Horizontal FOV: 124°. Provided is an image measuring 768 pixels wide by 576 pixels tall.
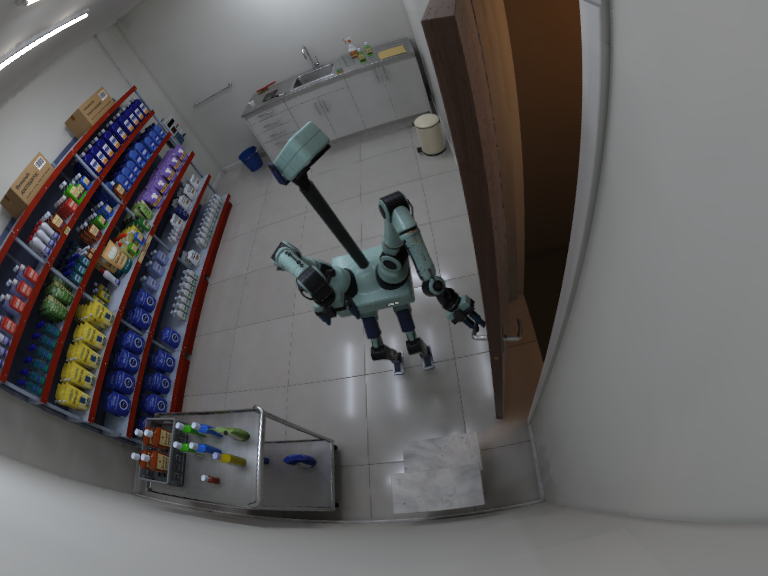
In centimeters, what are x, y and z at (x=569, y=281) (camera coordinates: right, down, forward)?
(36.9, -1.3, 63.9)

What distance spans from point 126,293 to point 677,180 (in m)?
3.11

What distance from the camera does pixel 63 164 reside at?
182.6cm

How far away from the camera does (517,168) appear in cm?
142.7

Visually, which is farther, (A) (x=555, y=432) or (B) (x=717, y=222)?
(A) (x=555, y=432)

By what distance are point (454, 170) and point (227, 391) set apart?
2.78m

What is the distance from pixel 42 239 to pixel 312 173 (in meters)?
2.89

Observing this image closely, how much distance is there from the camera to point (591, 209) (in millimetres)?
461

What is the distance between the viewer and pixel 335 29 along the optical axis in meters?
3.21

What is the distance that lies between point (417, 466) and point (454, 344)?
84.8 centimetres

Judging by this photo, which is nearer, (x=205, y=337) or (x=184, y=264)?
(x=205, y=337)

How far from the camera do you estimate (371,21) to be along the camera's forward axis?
316.3 centimetres

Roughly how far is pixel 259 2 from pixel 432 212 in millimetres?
3052

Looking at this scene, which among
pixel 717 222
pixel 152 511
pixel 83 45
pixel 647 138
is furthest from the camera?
pixel 83 45

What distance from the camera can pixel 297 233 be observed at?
3339mm

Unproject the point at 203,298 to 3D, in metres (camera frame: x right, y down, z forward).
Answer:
(-1.831, 0.107, 3.276)

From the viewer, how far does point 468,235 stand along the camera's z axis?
267.7 cm

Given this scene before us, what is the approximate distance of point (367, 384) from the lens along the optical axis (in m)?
2.27

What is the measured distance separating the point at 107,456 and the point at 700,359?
3.45 metres

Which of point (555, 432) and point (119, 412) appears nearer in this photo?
point (555, 432)

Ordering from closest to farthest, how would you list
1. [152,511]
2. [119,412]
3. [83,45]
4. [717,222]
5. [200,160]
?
[717,222]
[152,511]
[119,412]
[83,45]
[200,160]

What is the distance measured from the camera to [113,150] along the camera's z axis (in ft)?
7.88

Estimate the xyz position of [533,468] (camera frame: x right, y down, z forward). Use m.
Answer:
(0.825, 0.996, 1.661)
